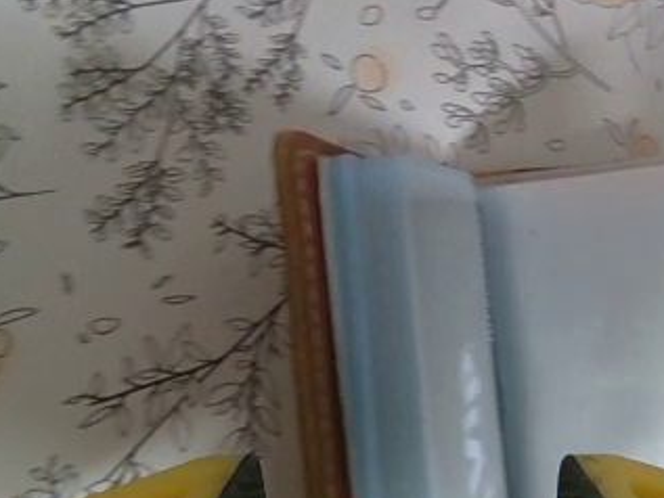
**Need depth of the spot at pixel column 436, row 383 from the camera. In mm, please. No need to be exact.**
138

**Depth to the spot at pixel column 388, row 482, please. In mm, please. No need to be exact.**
133

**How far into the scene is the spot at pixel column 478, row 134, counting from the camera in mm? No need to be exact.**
195

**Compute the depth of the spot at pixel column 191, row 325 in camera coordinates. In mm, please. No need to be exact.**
156

